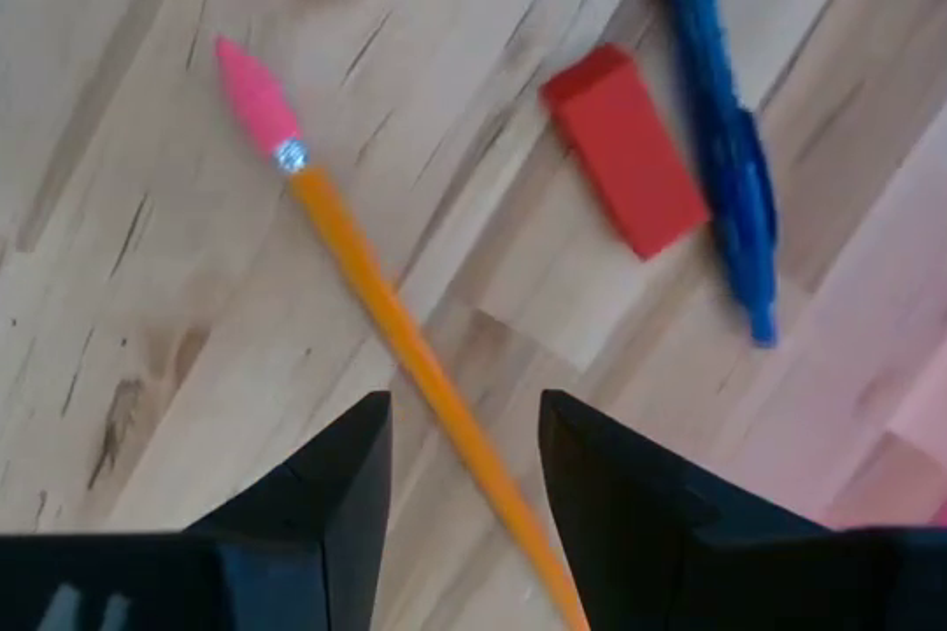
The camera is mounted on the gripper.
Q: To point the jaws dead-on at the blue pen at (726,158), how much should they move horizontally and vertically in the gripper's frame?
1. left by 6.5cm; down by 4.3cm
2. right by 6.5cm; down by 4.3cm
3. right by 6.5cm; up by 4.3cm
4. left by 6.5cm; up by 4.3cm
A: 3.
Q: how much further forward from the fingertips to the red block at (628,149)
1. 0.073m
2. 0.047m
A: 2.
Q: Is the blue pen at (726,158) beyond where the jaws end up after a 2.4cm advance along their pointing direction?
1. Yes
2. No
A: 1.
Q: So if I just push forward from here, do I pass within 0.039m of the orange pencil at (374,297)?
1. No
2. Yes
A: 2.
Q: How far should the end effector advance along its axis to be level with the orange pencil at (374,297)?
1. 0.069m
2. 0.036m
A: 2.
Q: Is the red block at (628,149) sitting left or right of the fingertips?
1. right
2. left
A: 1.
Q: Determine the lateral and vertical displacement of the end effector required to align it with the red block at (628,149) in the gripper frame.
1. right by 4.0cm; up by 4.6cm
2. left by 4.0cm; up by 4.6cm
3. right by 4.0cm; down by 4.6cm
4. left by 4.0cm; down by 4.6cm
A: 1.
